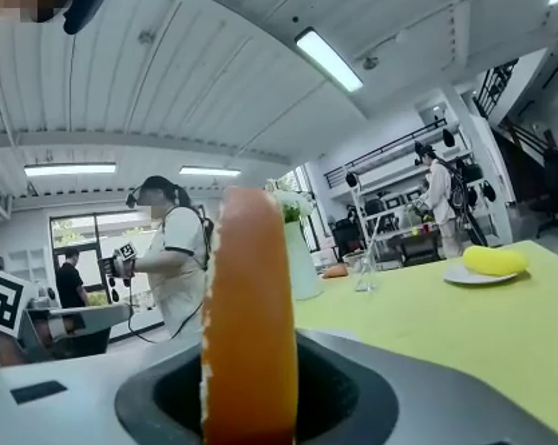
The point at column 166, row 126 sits 7.7 ft from the camera.
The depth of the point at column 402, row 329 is 0.9 ft.
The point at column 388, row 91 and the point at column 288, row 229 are 12.2 ft apart.
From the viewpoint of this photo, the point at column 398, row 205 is 9.9 ft away.
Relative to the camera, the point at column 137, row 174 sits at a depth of 10.3 ft.
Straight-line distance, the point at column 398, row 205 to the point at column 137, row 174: 14.9 ft.
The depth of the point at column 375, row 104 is 10.7 ft.
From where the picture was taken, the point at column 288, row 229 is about 2.0 ft away.
